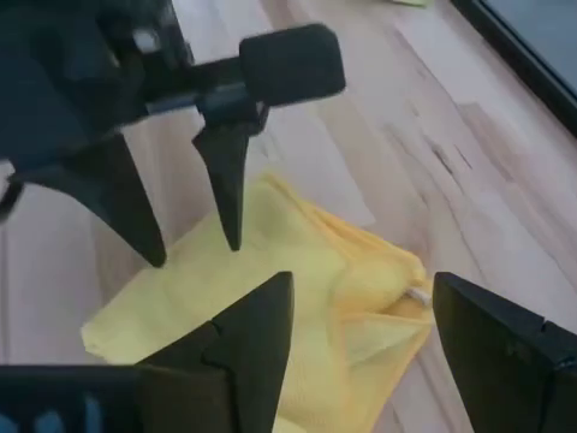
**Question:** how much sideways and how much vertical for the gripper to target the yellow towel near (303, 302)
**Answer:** 25 millimetres to the left, 70 millimetres down

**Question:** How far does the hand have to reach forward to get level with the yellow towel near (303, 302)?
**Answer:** 101 millimetres

